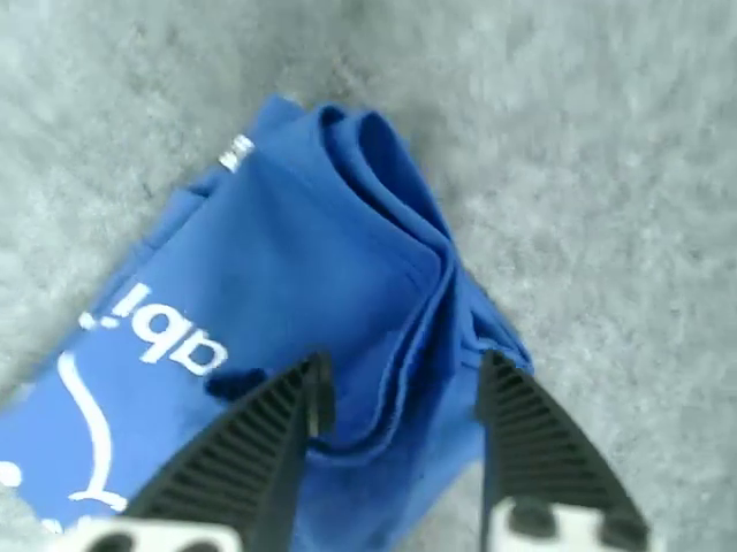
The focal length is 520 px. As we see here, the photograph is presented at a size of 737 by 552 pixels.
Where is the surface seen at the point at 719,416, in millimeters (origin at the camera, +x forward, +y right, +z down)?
(182, 123, 49)

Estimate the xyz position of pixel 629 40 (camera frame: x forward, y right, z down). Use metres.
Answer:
(0.160, 0.081, -0.073)

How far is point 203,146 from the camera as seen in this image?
170 mm

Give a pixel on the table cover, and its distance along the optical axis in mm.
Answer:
(598, 138), 166 mm

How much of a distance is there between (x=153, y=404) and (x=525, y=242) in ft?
0.42

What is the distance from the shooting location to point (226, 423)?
0.330ft

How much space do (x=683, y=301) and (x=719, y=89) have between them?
6.9cm

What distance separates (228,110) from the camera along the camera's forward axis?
16.8 cm

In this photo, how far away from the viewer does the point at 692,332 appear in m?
0.18

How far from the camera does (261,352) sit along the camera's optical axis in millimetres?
158

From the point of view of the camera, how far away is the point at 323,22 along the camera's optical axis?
16.1 centimetres

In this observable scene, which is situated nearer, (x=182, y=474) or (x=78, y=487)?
(x=182, y=474)

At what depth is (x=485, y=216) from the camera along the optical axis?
0.564 feet

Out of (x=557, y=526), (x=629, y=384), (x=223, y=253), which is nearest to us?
(x=557, y=526)

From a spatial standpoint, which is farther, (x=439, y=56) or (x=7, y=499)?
(x=7, y=499)

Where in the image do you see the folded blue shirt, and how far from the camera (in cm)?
(299, 263), 15.3 cm

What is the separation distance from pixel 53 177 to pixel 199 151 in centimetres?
5.0

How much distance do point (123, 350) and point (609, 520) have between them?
13.5 cm

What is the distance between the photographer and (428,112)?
0.17 meters
